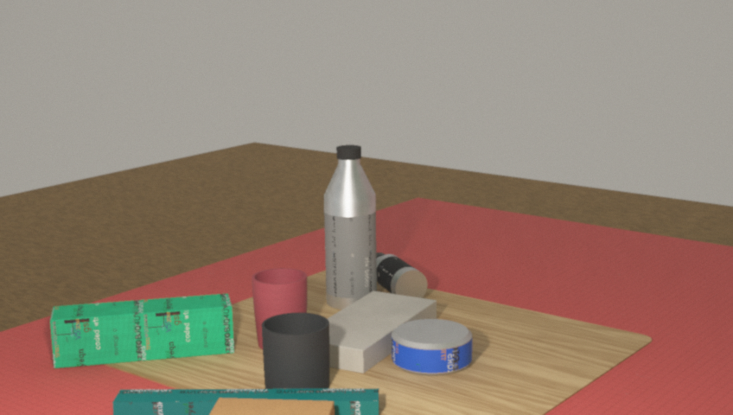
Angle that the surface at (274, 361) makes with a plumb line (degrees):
1
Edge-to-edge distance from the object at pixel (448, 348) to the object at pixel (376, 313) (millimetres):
7
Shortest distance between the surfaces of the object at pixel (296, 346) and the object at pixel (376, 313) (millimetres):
25
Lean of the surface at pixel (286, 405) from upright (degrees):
90
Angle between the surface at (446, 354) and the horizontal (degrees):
90
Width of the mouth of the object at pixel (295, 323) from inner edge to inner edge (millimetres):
62
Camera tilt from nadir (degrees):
76
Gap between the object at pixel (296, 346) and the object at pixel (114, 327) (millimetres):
87
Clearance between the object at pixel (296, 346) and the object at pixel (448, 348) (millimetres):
76
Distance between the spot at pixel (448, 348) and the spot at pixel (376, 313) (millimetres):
145
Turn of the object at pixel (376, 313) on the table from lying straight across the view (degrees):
62
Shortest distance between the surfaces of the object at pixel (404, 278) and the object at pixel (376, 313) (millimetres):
30
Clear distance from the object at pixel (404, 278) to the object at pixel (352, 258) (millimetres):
13
